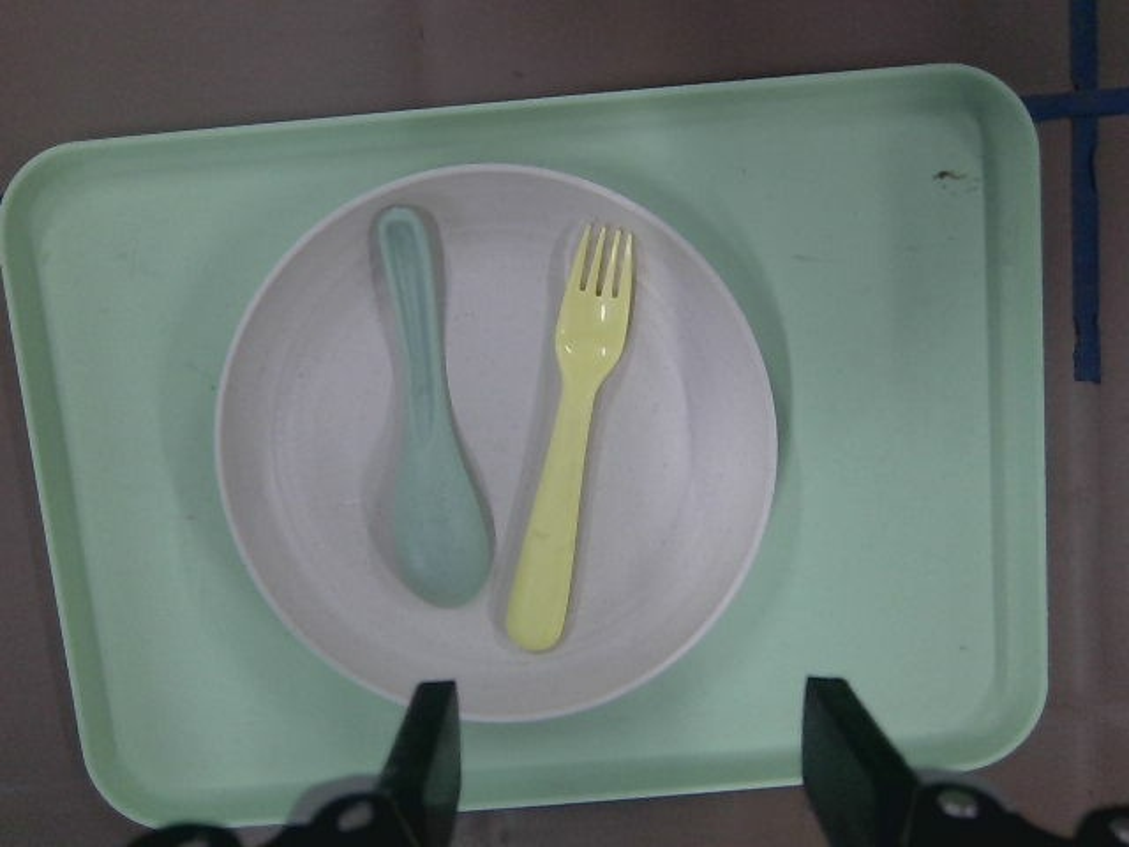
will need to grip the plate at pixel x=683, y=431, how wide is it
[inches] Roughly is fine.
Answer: 8 inches.
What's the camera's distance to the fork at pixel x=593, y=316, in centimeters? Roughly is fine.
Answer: 30 centimeters.
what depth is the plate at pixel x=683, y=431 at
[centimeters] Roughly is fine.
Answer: 31 centimeters.
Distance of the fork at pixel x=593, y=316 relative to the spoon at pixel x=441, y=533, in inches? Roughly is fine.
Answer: 4 inches.
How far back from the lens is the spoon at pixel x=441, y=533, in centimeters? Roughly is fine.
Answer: 31 centimeters.
